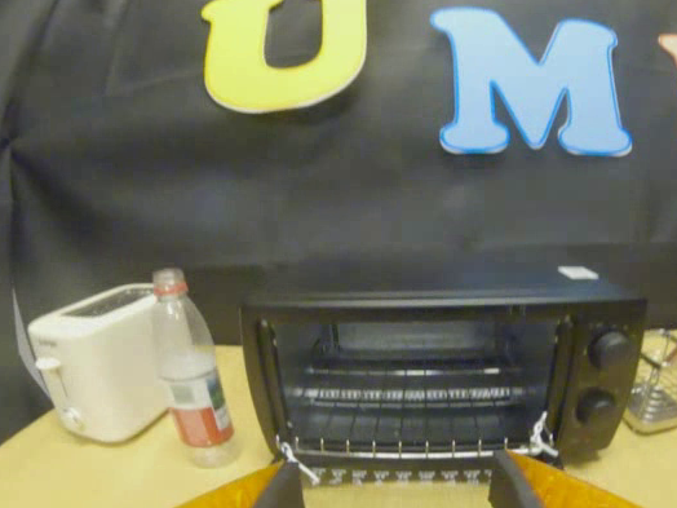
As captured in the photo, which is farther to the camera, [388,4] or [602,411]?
[388,4]

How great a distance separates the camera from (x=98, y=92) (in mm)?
696

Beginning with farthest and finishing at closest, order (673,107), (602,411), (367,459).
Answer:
(673,107), (367,459), (602,411)

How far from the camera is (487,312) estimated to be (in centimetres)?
30.5

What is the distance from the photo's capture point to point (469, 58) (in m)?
0.611

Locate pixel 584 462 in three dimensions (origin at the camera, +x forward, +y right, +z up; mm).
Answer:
(308, 242, -234)

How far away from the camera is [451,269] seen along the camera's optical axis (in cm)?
43.3

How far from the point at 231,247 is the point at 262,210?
0.315 feet

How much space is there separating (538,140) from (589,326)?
45.9 centimetres

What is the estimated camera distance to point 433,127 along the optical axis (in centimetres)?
64.4

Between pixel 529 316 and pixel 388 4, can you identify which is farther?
pixel 388 4

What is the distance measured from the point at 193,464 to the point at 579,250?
69.5 centimetres

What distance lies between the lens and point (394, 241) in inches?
27.14

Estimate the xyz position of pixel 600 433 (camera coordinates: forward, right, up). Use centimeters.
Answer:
(30.2, 24.8, -19.4)

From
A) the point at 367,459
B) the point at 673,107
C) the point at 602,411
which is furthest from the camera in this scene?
the point at 673,107

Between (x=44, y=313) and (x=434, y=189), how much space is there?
0.912 meters

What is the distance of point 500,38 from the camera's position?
596 millimetres

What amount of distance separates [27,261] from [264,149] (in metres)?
0.640

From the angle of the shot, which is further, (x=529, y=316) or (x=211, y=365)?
(x=211, y=365)

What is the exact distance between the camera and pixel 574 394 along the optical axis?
299 mm

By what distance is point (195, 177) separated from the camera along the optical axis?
0.703 m

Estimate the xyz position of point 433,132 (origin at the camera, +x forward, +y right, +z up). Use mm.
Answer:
(645, 152, 231)

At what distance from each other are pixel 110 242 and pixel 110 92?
0.350m
